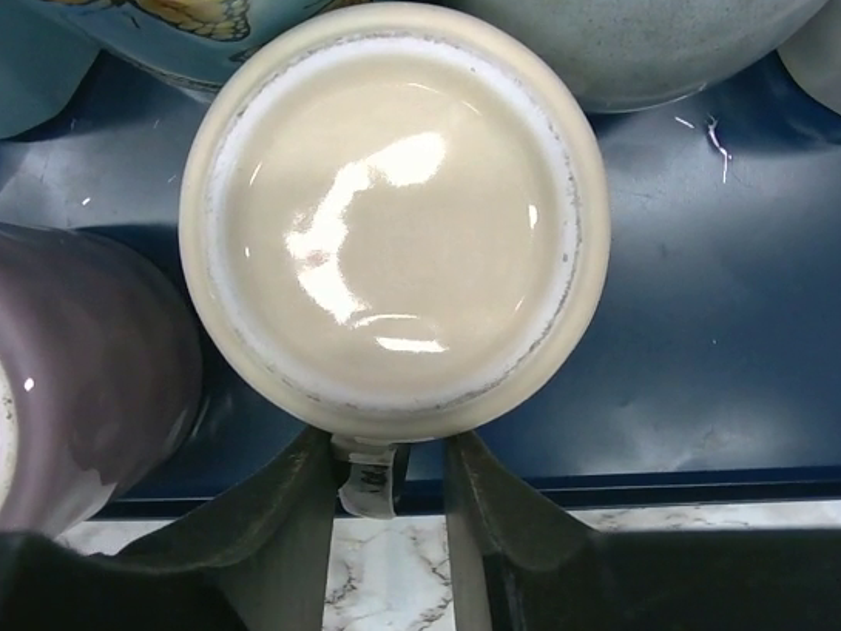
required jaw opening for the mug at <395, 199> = 77mm
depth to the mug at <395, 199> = 108mm
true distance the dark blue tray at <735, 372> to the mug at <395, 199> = 144mm
